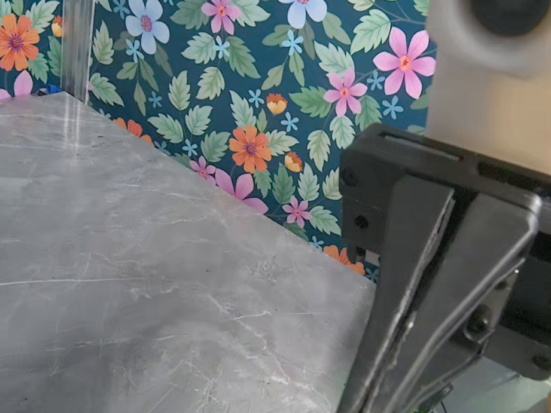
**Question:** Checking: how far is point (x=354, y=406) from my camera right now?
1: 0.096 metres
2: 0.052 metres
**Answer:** 1: 0.096 metres

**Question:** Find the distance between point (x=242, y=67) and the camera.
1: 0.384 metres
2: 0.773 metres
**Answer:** 2: 0.773 metres

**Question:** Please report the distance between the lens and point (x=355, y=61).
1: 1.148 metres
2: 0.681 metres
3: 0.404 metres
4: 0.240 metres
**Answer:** 2: 0.681 metres

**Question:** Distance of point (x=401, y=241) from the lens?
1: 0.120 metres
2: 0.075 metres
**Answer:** 1: 0.120 metres

